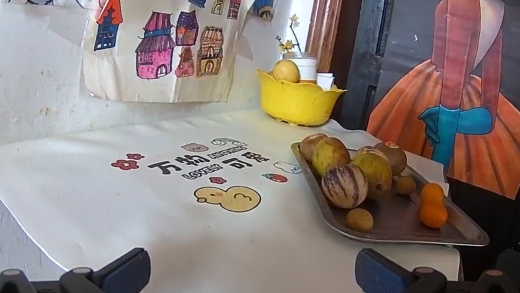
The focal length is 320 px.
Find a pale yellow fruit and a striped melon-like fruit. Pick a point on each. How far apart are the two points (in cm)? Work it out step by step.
Pale yellow fruit: pixel (287, 70), depth ≈ 64.5 cm
Striped melon-like fruit: pixel (344, 184), depth ≈ 32.1 cm
Difference across the image ≈ 22.5 cm
Depth difference = 64.5 - 32.1 = 32.4 cm
Distance = √(difference across the image² + depth difference²) = √(22.5² + 32.4²) = 39.4 cm
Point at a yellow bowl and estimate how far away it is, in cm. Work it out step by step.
Position in the image: (296, 103)
Edges: (260, 93), (332, 110)
Apparent span = √((332 - 260)² + (110 - 93)²) = 74 px
Actual span ≈ 16.9 cm
Distance from the camera = focal length · actual span / apparent span = 320 · 16.9 / 74 = 73.1 cm
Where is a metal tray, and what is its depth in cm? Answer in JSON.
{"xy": [395, 213], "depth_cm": 35.0}
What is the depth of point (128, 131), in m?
0.456
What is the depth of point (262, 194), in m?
0.345
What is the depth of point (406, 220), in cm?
33.6
